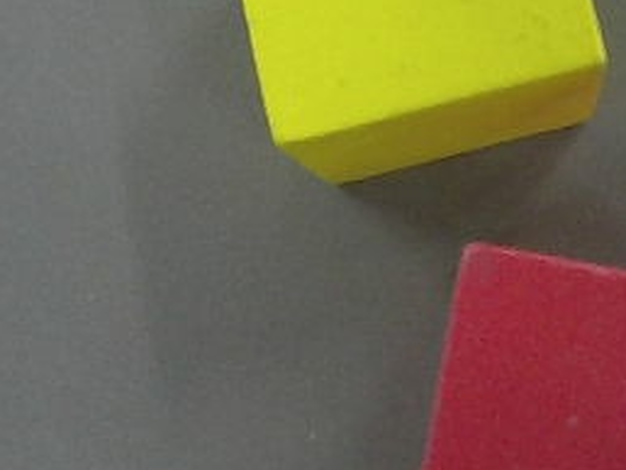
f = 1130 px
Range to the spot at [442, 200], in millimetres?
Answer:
roughly 210 mm
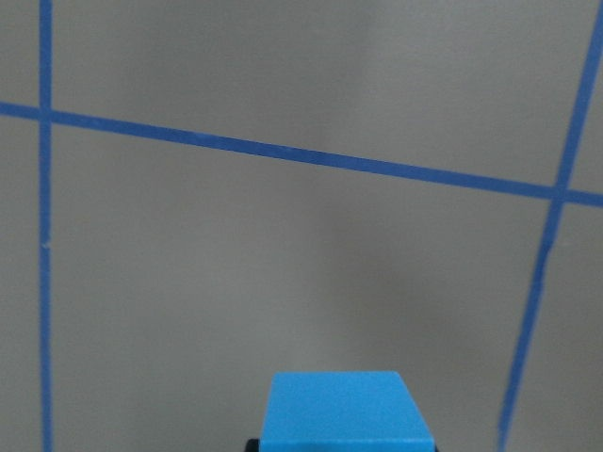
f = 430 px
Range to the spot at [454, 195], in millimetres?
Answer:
roughly 327 mm
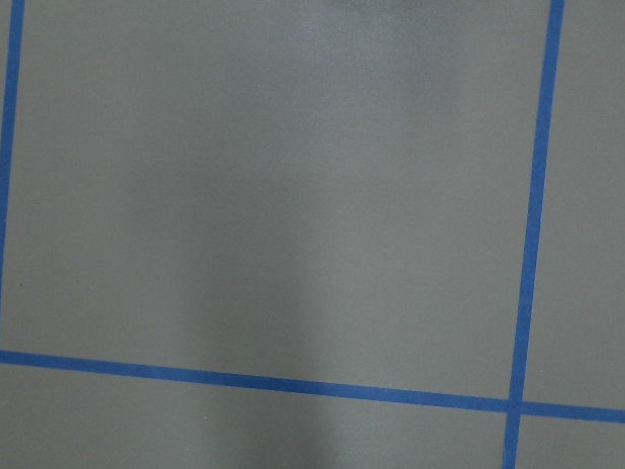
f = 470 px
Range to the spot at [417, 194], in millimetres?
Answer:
roughly 344 mm
